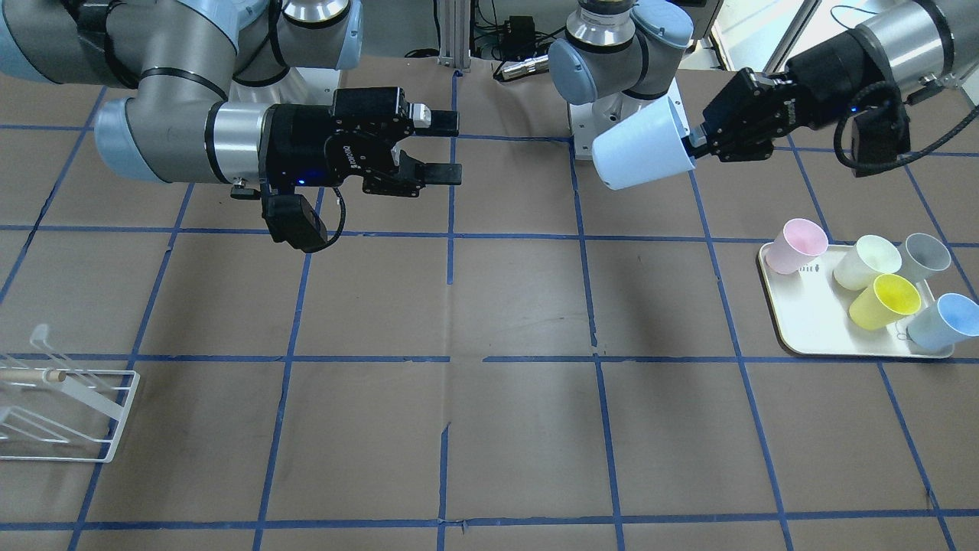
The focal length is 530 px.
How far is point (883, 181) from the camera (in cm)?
108.7
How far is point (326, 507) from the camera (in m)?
0.734
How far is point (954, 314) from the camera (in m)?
0.876
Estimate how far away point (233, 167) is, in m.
0.478
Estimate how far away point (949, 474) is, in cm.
80.0
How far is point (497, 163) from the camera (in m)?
1.058
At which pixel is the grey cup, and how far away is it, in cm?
(922, 255), 93.2 cm
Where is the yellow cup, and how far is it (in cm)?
(890, 298), 89.2 cm
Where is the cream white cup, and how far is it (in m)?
(859, 265), 0.895 m
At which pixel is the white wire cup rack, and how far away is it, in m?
(55, 407), 0.782 m
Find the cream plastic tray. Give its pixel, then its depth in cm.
(810, 308), 92.8 cm
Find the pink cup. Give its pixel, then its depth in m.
(800, 241), 0.942 m
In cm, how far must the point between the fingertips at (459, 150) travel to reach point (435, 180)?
5.2
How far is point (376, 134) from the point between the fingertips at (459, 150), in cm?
7.9
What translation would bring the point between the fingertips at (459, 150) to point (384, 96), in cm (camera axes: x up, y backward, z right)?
2.8, 6.8, -5.8
